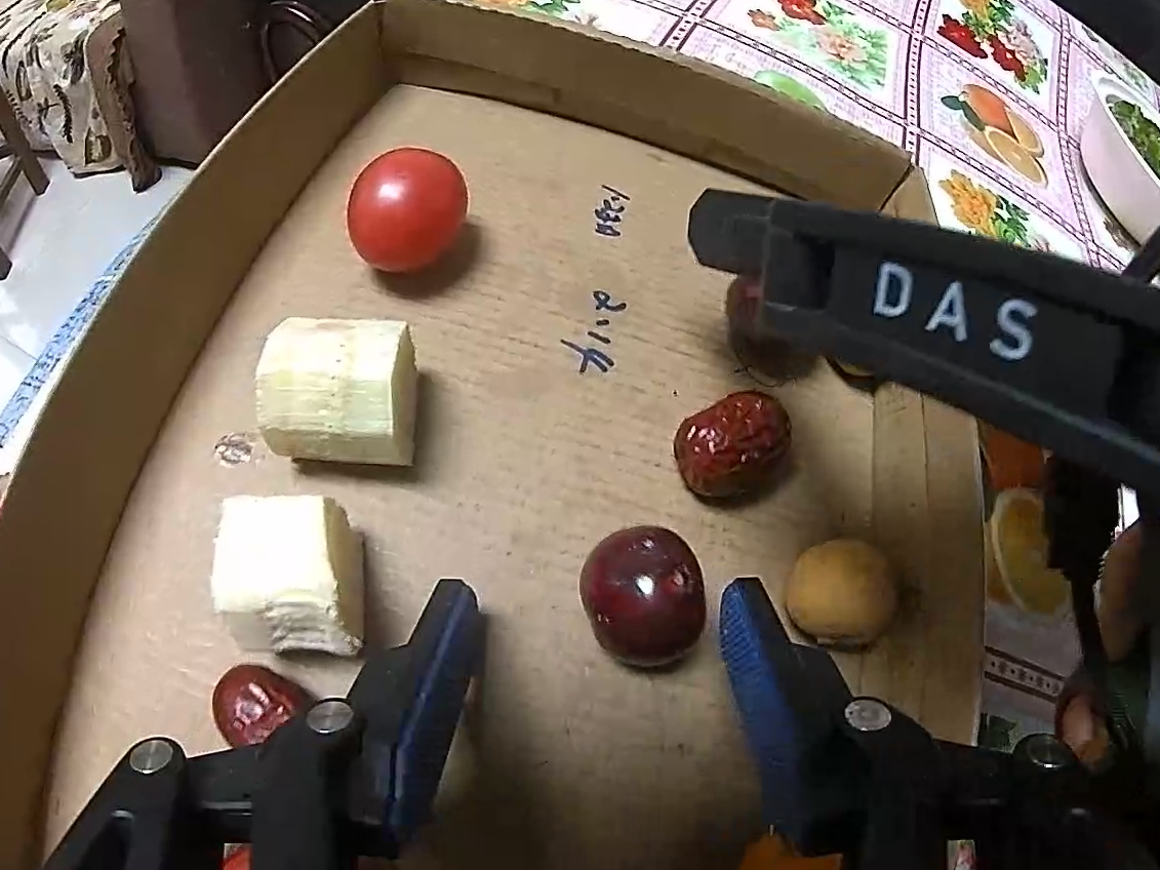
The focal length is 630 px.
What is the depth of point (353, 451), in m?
0.13
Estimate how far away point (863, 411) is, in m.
0.18
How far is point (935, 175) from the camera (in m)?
0.25
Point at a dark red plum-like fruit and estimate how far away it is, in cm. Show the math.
Position in the image: (642, 595)
Edges: (585, 610), (703, 586)
Apparent size = sqrt((703 - 585)**2 + (610 - 586)**2) = 120 px
True size ~ 2.5 cm
Distance = focal length * true size / apparent size = 630 * 2.5 / 120 = 13.1 cm
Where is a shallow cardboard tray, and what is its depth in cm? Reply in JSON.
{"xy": [148, 331], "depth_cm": 12.7}
